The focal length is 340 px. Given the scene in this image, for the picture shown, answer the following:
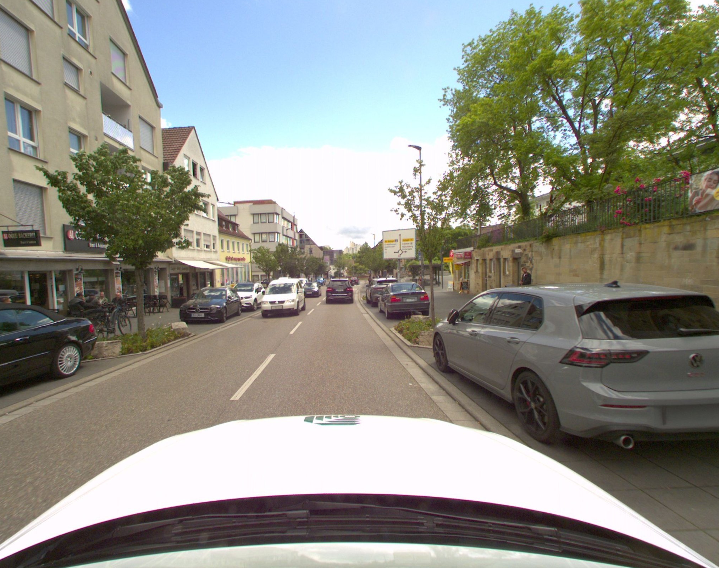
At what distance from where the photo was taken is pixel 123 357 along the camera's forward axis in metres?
7.40

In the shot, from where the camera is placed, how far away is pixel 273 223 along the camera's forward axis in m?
64.0

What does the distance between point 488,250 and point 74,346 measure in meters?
21.4

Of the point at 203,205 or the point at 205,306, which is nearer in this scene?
the point at 203,205

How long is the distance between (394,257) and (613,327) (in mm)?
21604

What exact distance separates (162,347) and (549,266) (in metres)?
14.4

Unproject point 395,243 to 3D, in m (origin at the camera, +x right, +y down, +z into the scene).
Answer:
(2.33, -2.78, 24.33)

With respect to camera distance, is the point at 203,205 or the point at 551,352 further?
the point at 203,205

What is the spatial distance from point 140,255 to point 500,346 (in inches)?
368

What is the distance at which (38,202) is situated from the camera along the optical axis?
11.5 metres

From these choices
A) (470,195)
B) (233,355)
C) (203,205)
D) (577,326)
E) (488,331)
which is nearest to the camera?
(577,326)

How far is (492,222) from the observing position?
95.8 feet

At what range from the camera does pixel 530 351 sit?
3477 millimetres

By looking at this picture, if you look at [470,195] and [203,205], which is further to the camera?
[203,205]

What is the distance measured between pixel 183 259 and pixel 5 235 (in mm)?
12381

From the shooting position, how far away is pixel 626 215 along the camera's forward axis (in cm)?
1067

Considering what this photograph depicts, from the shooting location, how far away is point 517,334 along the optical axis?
12.3 ft

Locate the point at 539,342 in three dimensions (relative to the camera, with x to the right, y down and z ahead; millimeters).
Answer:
(1656, 542, 3394)

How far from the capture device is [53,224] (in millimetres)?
11876

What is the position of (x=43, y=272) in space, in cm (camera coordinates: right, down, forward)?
(-1193, -43, 1185)

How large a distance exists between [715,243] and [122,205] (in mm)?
13518

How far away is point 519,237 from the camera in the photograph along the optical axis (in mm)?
18287

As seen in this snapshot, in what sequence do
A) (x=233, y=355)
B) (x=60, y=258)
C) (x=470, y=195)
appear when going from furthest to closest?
1. (x=60, y=258)
2. (x=470, y=195)
3. (x=233, y=355)
